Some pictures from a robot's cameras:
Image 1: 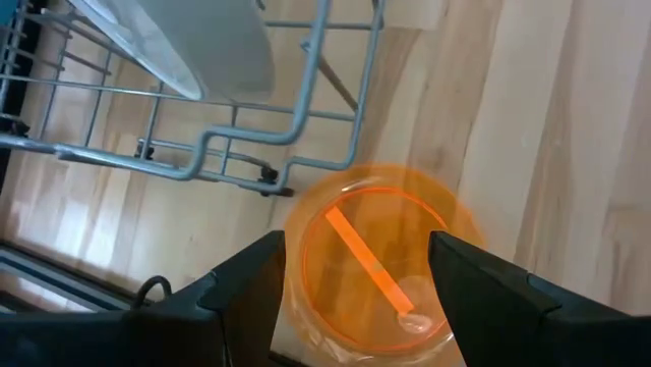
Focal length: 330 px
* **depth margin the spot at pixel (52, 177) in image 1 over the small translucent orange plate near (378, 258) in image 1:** 4.2in
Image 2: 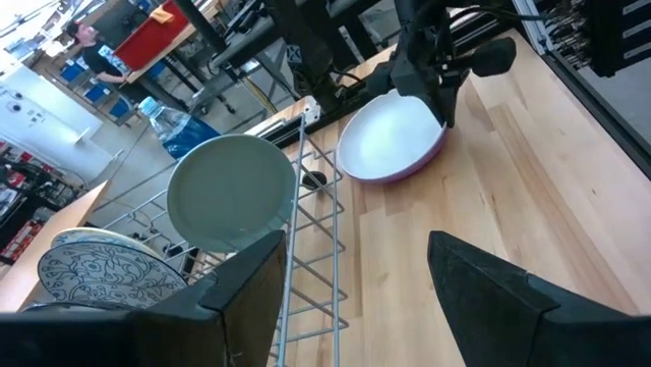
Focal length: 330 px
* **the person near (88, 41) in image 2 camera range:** 138.9in
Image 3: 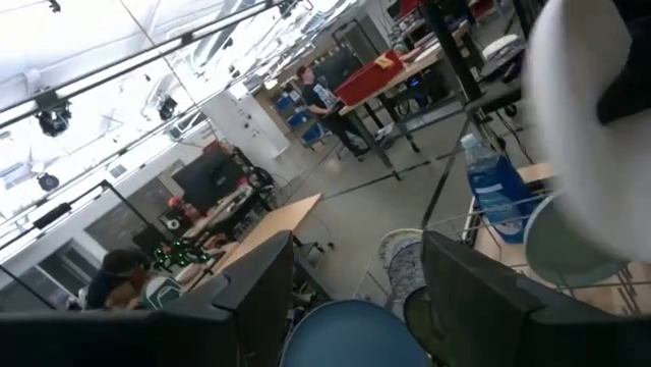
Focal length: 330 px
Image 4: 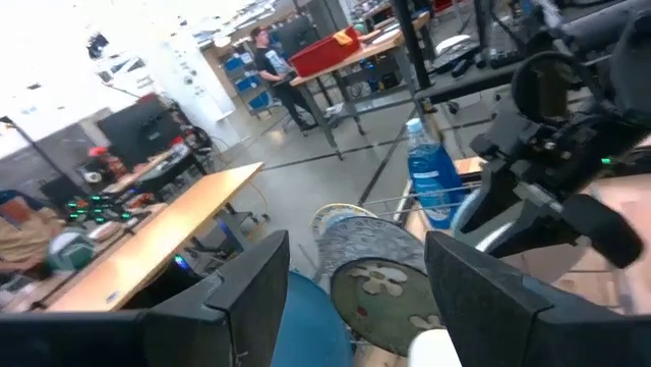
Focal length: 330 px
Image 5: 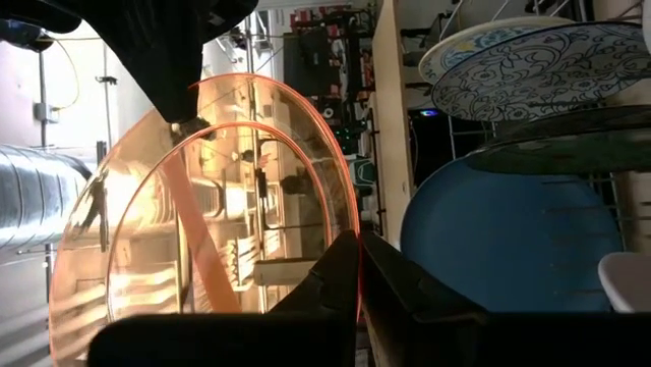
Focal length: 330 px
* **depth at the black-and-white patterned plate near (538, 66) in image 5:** 13.5in
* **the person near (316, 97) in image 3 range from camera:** 177.9in
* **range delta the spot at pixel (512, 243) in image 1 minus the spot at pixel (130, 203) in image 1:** -3.9in
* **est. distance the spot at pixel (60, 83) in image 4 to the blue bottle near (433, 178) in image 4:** 176.3in
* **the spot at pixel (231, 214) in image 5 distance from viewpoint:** 6.4in
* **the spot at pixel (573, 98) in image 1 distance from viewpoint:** 8.8in
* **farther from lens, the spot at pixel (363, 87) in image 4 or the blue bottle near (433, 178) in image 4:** The spot at pixel (363, 87) in image 4
